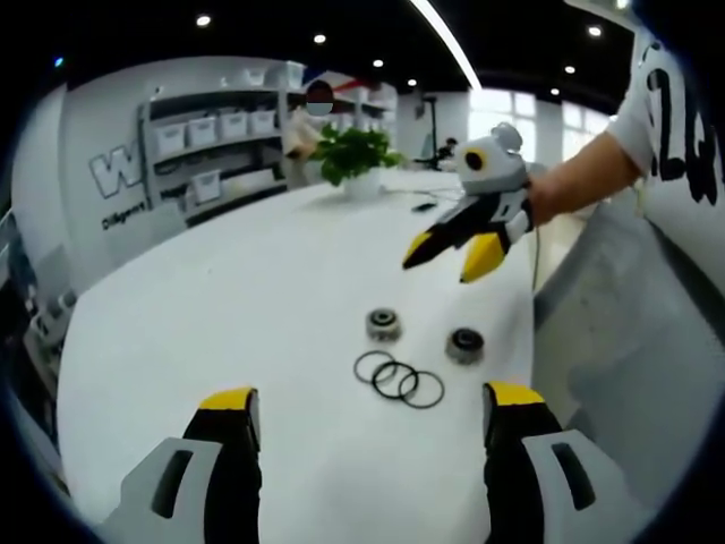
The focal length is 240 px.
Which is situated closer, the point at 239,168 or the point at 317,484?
the point at 317,484

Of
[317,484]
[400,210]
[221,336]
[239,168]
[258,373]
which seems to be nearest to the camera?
[317,484]

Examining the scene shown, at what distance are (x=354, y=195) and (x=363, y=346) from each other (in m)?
0.748

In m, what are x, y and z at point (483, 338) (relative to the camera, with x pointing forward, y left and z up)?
(0.233, -0.123, -0.064)

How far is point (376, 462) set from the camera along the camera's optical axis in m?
0.149

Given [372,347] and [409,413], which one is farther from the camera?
[372,347]

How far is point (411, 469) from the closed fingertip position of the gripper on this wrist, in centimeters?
9.6

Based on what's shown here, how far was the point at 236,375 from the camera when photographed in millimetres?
226

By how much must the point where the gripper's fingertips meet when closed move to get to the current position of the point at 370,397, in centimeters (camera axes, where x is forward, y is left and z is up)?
(9.1, 0.1, -5.1)

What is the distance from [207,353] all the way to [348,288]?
0.745 feet

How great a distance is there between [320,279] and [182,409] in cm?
29.1

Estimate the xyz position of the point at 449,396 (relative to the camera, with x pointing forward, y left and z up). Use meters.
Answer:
(0.199, -0.076, -0.110)

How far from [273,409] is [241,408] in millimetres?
141

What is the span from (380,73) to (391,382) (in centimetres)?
528.2

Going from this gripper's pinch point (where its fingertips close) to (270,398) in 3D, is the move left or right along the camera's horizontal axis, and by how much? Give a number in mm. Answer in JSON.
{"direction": "left", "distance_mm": 100}

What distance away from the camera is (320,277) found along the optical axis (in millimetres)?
405

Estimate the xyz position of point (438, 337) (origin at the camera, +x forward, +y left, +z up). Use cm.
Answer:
(26.8, -8.2, -6.8)

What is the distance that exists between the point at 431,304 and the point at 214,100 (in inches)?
104.09

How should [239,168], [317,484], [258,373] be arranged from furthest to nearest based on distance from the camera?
1. [239,168]
2. [258,373]
3. [317,484]

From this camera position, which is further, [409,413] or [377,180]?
[377,180]

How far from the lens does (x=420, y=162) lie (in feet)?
6.377

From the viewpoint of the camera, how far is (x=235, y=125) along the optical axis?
1.642 meters

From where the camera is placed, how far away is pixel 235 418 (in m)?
0.071

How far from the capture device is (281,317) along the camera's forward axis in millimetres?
314

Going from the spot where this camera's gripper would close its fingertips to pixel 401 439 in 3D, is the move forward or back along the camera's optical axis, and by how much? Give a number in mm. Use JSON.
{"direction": "forward", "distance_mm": 51}

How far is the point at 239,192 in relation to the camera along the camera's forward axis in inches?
83.62

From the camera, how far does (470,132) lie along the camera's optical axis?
390.0 centimetres
